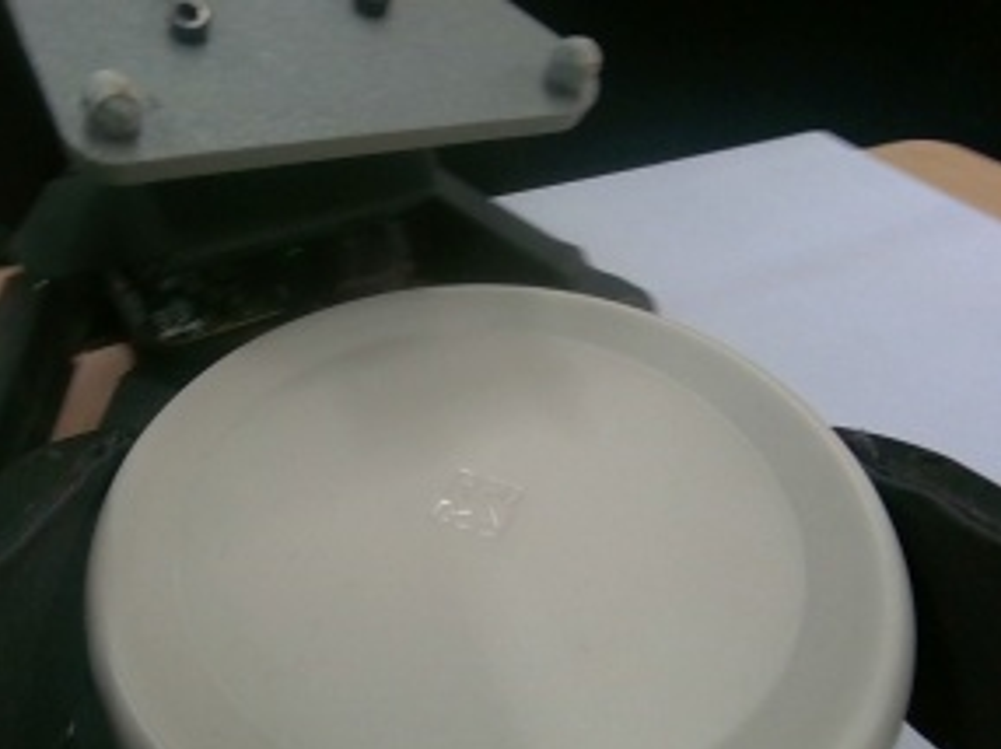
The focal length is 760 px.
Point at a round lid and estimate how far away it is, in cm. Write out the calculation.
Location: (498, 582)
Edge pixels: (92, 563), (897, 563)
Apparent size = 897 − 92 = 805 px
Real size ≈ 7.6 cm
Distance from the camera = focal length × real size / apparent size = 760 × 7.6 / 805 = 7.2 cm
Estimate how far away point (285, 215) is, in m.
0.129
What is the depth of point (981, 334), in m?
0.349
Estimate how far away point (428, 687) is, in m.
0.064
